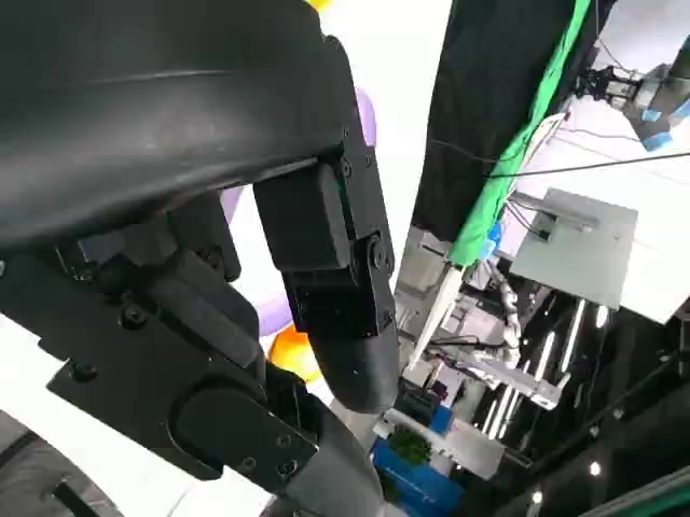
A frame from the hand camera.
How far does pixel (272, 294) lie from the point of view of this shot (centimeters)? -> That's 36.2 cm.
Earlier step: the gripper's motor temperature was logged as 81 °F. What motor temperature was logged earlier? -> 81 °F
Estimate how far from the lens the point seen at (292, 353) is. Answer in centimeters. -> I'd estimate 37.6 cm.
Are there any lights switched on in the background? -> Yes, several bright lights are on in the background.
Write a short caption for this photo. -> Black robot gripper in a workshop
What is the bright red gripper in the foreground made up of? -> The gripper in the foreground is black, not red, and it has jointed fingers with screws.
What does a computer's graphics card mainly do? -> It processes and produces the images shown on the screen.
